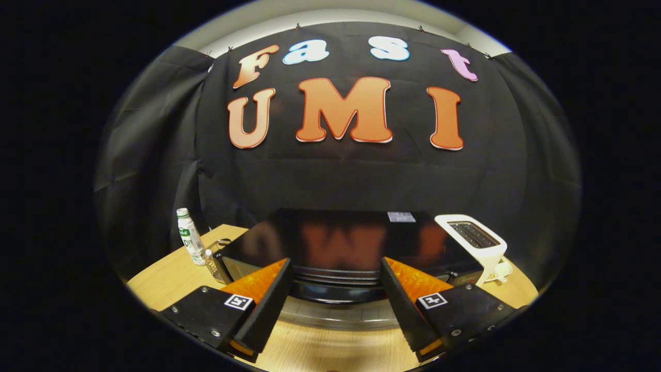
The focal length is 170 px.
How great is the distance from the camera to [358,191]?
58.6 centimetres

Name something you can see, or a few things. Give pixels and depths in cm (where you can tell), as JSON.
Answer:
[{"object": "dark rounded bar", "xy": [335, 294]}, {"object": "small white cup", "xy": [501, 270]}, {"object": "white plastic bottle", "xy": [189, 235]}, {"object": "black toaster oven", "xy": [335, 232], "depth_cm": 22.4}, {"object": "small clear glass jar", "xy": [212, 263]}, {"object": "white slot toaster", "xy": [472, 240], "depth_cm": 23.7}]

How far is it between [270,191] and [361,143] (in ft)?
1.345

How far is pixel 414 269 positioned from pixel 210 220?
0.998m

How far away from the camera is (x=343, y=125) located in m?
0.540

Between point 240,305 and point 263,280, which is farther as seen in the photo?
point 263,280

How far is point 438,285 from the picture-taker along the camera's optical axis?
0.083m

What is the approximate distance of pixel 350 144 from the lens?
1.820ft

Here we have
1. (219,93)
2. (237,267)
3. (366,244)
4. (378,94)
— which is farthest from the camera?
(219,93)

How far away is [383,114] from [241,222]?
2.686ft

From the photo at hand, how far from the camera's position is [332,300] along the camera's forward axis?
118 mm

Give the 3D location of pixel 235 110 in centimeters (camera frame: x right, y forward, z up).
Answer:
(-47.0, 59.4, 43.9)

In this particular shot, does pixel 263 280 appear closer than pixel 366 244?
Yes

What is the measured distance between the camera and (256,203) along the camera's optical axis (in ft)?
2.220

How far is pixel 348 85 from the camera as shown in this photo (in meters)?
0.502

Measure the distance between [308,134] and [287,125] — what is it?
9.8 centimetres

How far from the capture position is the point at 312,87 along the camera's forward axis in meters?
0.519

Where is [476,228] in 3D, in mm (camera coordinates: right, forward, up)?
(318, 276, -93)
